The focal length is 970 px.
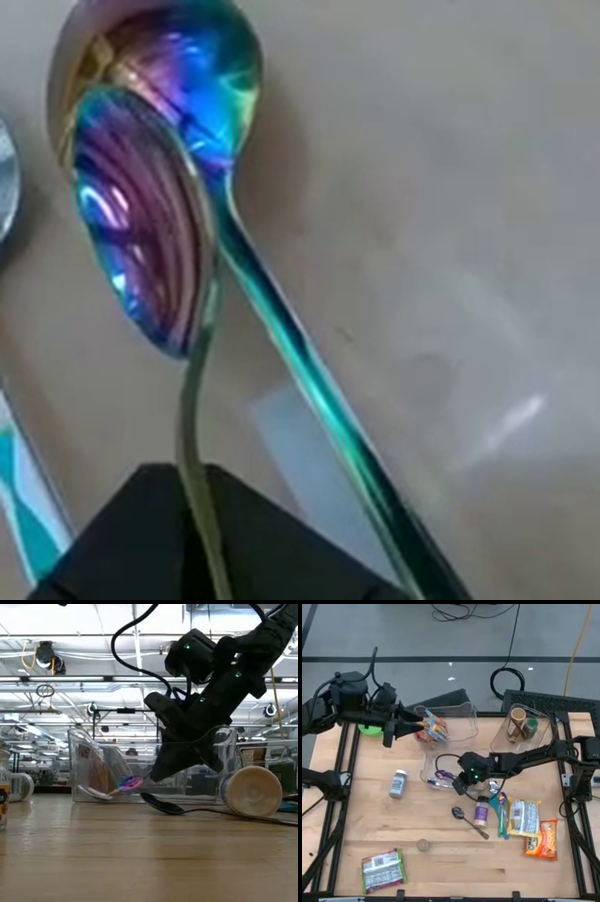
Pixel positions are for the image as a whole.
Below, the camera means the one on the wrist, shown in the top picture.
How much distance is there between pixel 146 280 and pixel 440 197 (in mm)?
45

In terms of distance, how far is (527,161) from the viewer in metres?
0.147

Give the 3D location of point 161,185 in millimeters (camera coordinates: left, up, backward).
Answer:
(19, 16, -132)

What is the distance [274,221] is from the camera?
0.499ft

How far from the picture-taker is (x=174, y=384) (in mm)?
147

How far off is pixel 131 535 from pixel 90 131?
73 millimetres

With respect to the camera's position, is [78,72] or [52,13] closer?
[78,72]

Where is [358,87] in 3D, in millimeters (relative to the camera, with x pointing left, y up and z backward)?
(-8, 33, -155)

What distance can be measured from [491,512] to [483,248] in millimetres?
37

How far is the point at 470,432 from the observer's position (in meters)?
0.138

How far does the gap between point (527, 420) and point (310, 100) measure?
0.059 metres

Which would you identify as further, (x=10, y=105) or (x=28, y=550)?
(x=10, y=105)

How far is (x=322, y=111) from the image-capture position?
155mm

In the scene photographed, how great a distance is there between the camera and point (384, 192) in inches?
5.90

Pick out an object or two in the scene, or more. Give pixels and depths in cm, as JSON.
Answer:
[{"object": "iridescent spoon", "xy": [149, 134], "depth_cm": 13.3}]

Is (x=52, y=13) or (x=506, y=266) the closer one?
(x=506, y=266)

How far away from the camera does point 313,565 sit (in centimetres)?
7.9

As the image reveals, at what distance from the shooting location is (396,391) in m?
0.142
